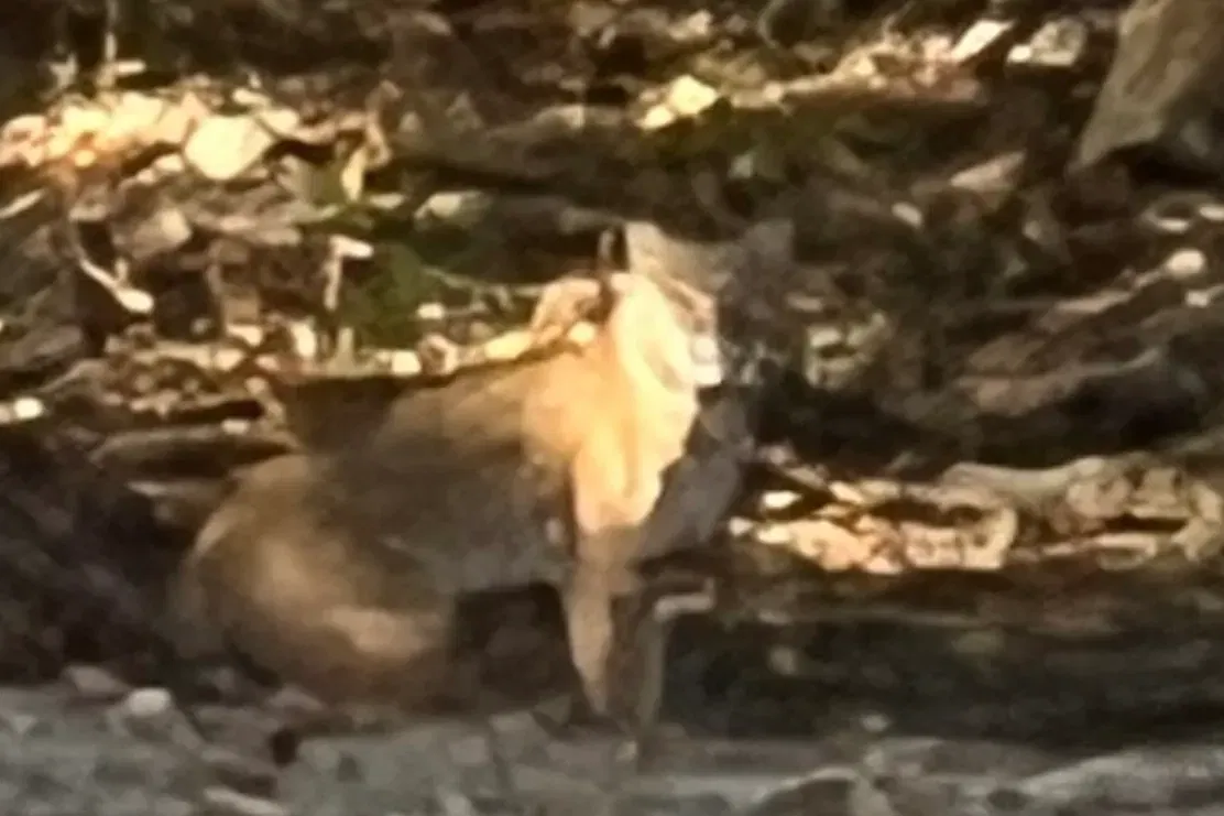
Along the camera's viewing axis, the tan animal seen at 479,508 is 10.5 ft out.
